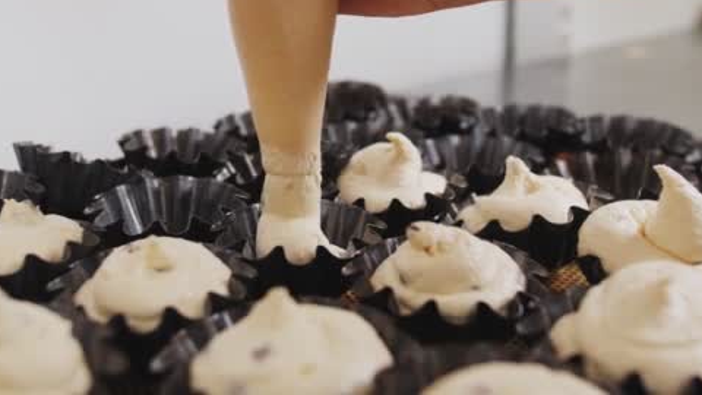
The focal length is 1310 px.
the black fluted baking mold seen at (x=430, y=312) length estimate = 7.2 centimetres.
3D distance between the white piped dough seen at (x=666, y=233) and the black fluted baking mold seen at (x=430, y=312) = 11.7 centimetres.
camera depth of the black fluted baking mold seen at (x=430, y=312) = 52.4 centimetres.
